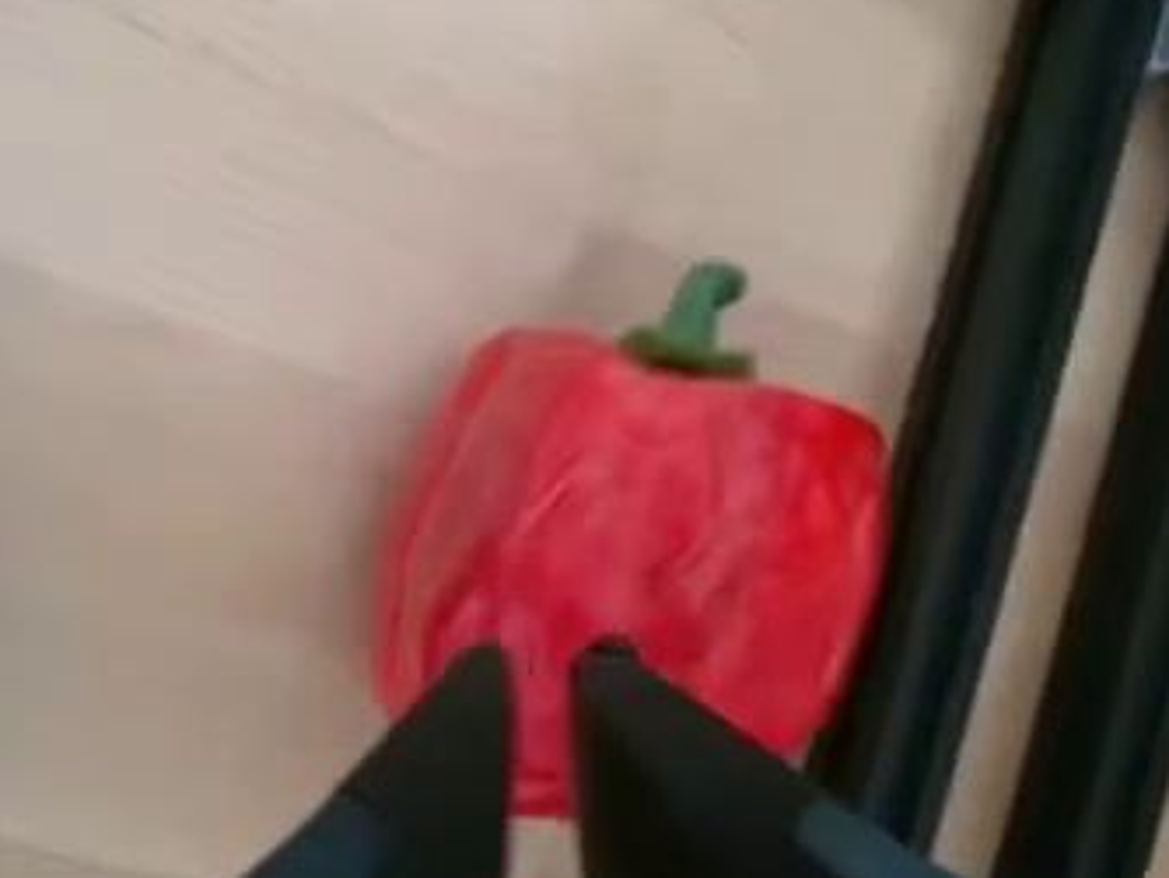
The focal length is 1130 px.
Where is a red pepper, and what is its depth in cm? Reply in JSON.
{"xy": [649, 494], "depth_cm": 16.5}
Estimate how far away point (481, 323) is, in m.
0.219
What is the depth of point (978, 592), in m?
0.226
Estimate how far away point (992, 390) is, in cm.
23.1
